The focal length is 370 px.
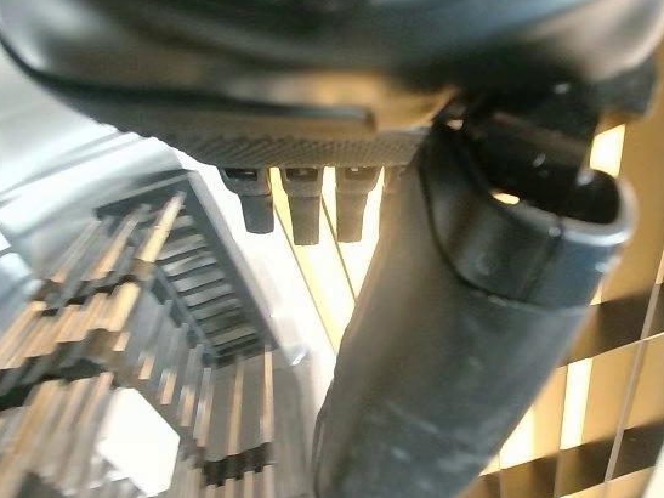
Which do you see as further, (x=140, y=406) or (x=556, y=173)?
(x=140, y=406)

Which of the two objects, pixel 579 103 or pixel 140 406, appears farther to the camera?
pixel 140 406

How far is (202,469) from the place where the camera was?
297 mm

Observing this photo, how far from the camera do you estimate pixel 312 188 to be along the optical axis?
13.0 centimetres

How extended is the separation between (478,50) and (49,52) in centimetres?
5.4

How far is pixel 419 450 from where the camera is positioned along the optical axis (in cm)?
5.8

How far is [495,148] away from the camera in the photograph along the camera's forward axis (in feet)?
0.168

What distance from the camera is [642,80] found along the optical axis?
0.160ft

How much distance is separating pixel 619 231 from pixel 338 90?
4.1 centimetres

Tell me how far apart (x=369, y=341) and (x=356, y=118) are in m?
0.035

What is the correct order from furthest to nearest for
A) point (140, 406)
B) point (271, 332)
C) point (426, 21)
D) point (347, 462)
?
point (271, 332) > point (140, 406) > point (347, 462) > point (426, 21)

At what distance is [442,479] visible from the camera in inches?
2.41

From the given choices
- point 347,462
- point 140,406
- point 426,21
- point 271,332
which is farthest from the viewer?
point 271,332

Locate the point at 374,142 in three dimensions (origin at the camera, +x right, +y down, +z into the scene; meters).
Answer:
(0.007, -0.019, 0.067)

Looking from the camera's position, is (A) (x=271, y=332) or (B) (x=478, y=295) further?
(A) (x=271, y=332)

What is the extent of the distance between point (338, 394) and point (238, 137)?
1.94 inches

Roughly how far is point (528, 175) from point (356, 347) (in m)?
0.038

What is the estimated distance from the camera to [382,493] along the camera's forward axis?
6.5cm

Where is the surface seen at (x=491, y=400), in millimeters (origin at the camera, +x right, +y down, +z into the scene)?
(23, 22, 52)

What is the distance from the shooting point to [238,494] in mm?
275

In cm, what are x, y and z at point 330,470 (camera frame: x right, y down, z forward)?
(0.0, 4.3, 6.9)

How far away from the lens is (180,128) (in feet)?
0.208

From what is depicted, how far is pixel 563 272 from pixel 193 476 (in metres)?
0.327
